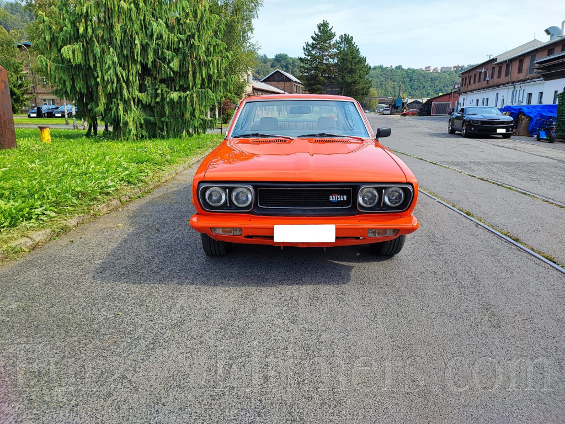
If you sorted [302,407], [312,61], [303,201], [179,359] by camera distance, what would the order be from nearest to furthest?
[302,407] < [179,359] < [303,201] < [312,61]

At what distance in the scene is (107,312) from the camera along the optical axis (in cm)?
289

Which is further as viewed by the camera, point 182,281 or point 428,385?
point 182,281

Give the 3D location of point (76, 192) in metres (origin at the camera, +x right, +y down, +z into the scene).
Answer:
(-2.90, -0.28, 5.77)

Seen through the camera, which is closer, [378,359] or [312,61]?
[378,359]

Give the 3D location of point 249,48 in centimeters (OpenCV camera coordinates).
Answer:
(-277, -1357, 3400)

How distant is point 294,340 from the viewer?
2553 mm

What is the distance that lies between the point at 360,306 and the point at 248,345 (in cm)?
94

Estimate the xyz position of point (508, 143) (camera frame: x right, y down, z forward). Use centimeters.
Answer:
(920, -280, 1669)

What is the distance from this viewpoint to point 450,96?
70.6 metres

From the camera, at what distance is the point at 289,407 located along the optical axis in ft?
6.47

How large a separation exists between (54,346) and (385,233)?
2415mm

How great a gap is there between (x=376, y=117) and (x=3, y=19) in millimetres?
38816

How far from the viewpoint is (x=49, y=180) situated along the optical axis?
593 centimetres

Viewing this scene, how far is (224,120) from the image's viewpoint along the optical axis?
3103cm

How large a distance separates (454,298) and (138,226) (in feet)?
11.9

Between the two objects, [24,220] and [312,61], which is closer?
[24,220]

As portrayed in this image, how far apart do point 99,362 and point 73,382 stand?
7.3 inches

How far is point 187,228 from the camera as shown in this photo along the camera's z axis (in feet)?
16.2

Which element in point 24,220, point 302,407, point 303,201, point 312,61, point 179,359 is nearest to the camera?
point 302,407

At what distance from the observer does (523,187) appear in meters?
7.59

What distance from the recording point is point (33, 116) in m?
34.2

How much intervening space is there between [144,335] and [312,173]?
164cm
